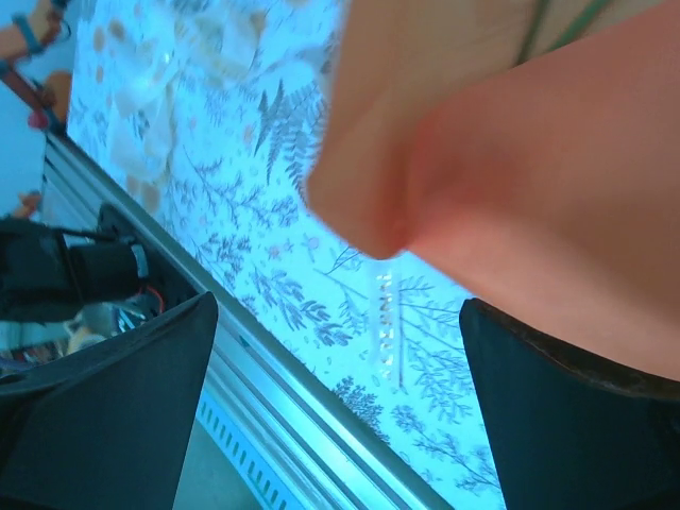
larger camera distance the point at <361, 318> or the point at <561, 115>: The point at <361, 318>
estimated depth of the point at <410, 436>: 264 mm
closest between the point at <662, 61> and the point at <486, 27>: The point at <662, 61>
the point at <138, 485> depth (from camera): 92 mm
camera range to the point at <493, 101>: 196 mm
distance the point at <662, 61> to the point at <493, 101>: 65 mm
